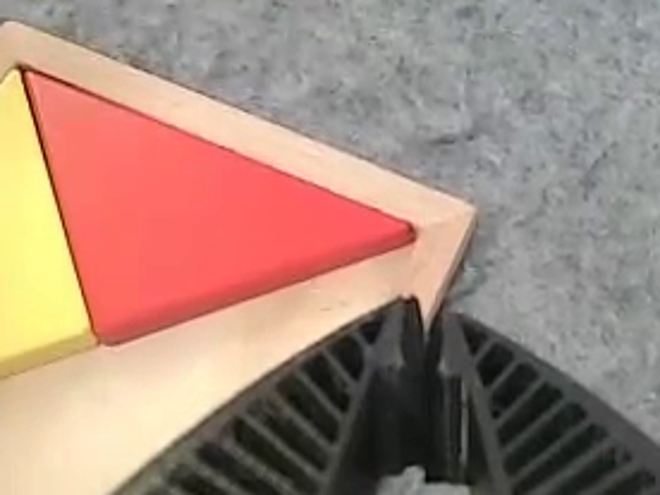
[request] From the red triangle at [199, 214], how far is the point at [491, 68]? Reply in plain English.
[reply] The straight-line distance between the red triangle at [199, 214] and the point at [491, 68] is 8 cm.
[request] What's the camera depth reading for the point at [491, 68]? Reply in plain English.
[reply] The distance between the lens and the point at [491, 68] is 27 cm.
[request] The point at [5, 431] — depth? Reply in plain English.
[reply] Seen from the camera, the point at [5, 431] lies at a depth of 23 cm.
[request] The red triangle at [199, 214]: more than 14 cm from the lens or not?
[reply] yes
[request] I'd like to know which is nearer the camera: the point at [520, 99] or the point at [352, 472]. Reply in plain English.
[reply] In this photo, of the point at [520, 99] and the point at [352, 472], the one closer to the camera is the point at [352, 472].
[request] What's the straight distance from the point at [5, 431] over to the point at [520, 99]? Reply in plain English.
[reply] The Euclidean distance from the point at [5, 431] to the point at [520, 99] measures 14 cm.
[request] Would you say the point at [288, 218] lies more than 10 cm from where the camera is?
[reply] yes
